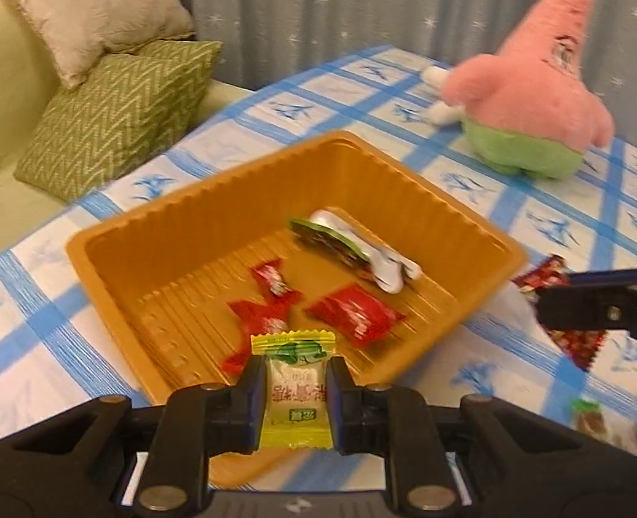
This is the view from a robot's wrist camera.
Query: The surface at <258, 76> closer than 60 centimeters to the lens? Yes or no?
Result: no
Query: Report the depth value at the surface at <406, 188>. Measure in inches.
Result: Roughly 15.2 inches from the viewpoint.
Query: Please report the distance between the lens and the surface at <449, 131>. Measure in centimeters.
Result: Depth: 58.0 centimeters.
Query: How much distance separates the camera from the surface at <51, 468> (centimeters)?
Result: The camera is 6.0 centimeters from the surface at <51, 468>.
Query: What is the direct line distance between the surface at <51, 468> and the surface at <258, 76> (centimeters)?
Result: Looks like 124.0 centimeters.
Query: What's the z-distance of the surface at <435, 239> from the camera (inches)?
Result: 14.8 inches, roughly.
